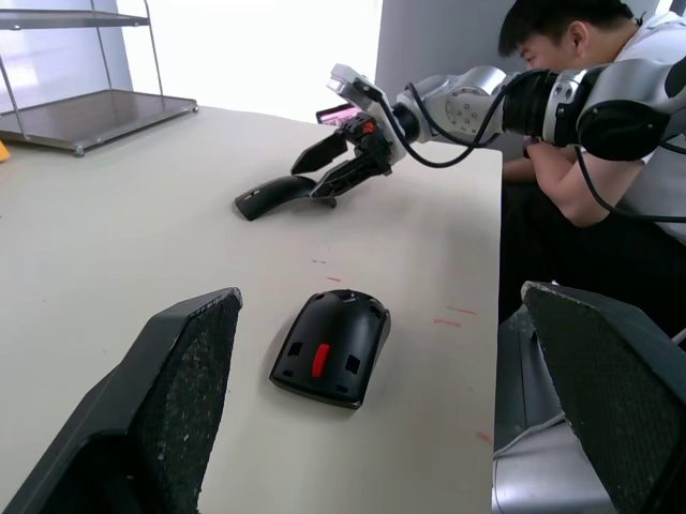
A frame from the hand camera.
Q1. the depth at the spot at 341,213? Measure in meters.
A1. 0.468

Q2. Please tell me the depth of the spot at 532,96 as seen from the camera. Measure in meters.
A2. 0.400

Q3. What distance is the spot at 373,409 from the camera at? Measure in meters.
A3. 0.248

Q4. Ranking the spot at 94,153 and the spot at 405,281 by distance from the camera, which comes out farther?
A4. spot at 94,153

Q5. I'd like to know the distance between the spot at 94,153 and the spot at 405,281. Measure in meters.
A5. 0.498

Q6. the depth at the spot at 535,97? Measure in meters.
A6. 0.398

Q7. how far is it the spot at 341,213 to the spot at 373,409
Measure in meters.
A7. 0.261

